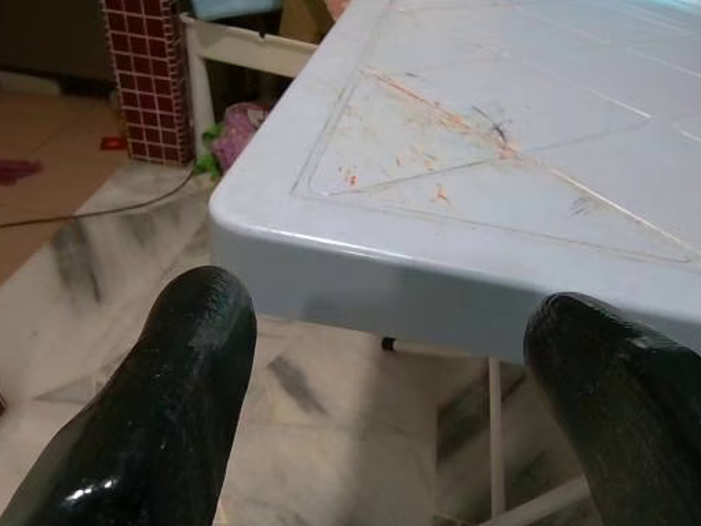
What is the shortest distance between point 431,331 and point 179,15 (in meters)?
1.365

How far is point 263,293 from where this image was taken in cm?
22.7

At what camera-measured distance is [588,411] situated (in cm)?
8.1

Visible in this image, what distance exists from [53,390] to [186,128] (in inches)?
31.06

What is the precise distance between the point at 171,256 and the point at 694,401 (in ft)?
4.162

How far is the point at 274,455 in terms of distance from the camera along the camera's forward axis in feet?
2.980

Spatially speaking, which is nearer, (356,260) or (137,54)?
(356,260)

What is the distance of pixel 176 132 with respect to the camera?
1.476 m

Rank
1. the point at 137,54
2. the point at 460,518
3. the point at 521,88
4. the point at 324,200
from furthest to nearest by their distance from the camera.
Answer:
1. the point at 137,54
2. the point at 460,518
3. the point at 521,88
4. the point at 324,200

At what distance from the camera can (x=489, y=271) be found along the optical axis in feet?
0.675

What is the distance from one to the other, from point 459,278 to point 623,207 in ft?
0.328

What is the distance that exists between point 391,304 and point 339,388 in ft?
2.715

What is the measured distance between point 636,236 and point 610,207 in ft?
0.077

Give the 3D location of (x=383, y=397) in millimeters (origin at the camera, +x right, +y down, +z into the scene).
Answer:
(61, 247, 1009)

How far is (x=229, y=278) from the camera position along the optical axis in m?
0.097

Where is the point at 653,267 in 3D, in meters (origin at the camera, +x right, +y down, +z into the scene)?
(0.120, 0.002, 0.216)

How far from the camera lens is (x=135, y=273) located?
120.4 cm

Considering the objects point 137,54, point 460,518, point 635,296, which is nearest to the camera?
point 635,296

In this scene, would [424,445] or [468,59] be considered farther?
[424,445]

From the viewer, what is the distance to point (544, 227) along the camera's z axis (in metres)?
0.231

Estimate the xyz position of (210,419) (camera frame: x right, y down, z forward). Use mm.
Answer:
(-19, 21, 74)

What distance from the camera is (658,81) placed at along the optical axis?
0.398m

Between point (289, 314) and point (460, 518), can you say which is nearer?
point (289, 314)
